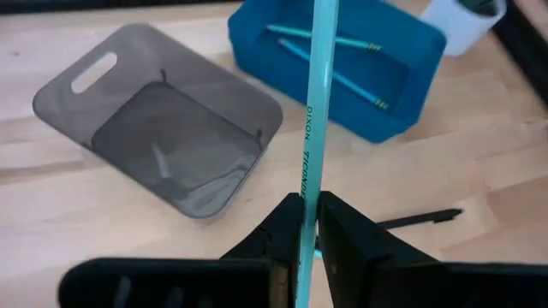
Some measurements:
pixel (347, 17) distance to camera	43 cm
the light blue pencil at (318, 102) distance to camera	9 cm
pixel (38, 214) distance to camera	28 cm
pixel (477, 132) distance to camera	41 cm
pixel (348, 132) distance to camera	38 cm
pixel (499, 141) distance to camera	41 cm
